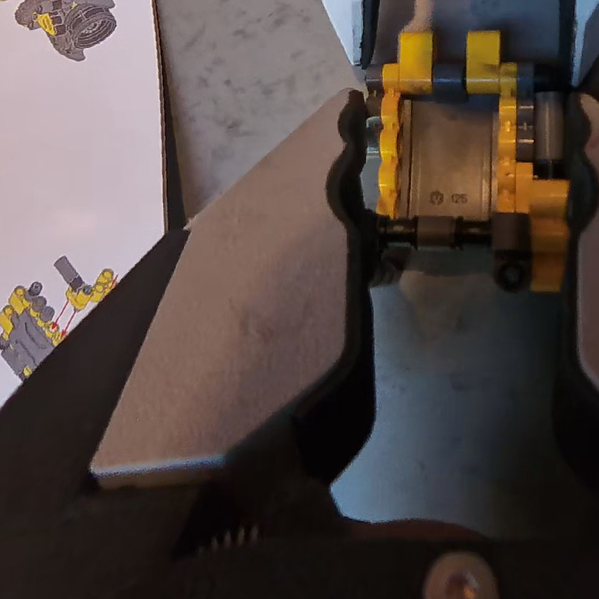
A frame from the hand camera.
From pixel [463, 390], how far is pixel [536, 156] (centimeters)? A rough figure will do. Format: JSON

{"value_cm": 6}

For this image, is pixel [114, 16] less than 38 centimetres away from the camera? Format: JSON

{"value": true}

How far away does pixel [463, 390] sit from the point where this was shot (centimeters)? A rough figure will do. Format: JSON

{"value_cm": 15}

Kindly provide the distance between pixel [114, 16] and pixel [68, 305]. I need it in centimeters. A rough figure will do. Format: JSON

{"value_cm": 7}

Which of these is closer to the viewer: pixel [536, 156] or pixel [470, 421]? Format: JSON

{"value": "pixel [536, 156]"}

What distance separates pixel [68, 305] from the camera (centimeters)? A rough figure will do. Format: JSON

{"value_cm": 17}

